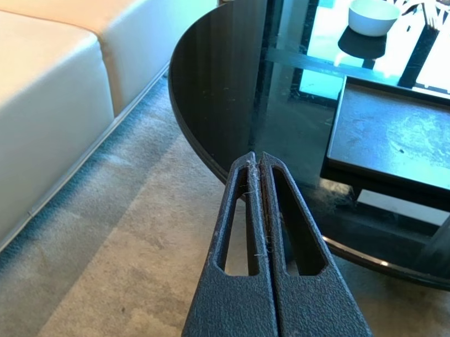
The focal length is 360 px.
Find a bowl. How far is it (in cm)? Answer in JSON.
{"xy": [374, 14], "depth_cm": 87.5}
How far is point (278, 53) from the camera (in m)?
0.753
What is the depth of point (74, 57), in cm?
80.4
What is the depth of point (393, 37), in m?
0.842
